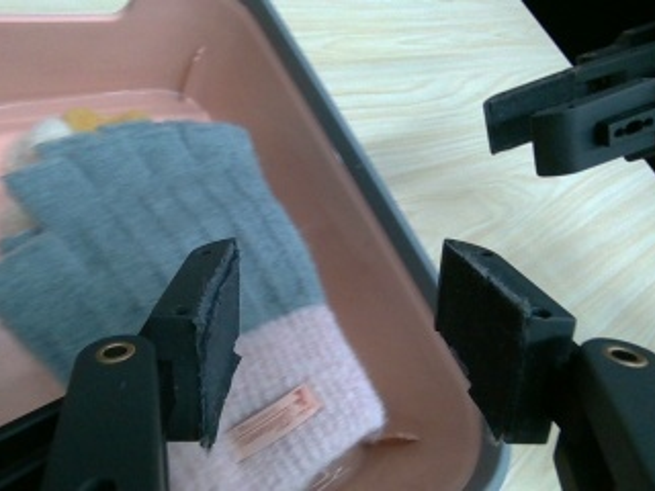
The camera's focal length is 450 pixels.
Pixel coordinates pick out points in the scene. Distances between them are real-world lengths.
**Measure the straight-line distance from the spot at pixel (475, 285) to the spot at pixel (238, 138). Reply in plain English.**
Taking depth into account, the spot at pixel (475, 285) and the spot at pixel (238, 138) are 150 mm apart.

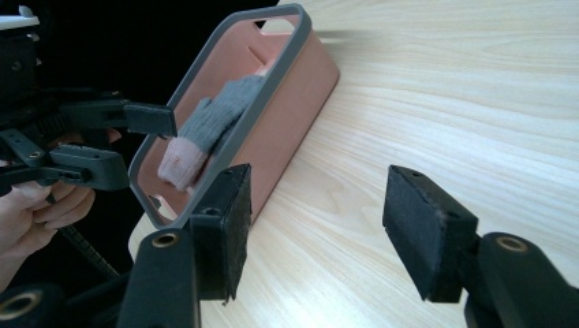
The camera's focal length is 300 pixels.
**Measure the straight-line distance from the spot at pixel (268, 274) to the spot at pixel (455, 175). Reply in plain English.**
Taking depth into account, the spot at pixel (268, 274) and the spot at pixel (455, 175) are 192 mm apart.

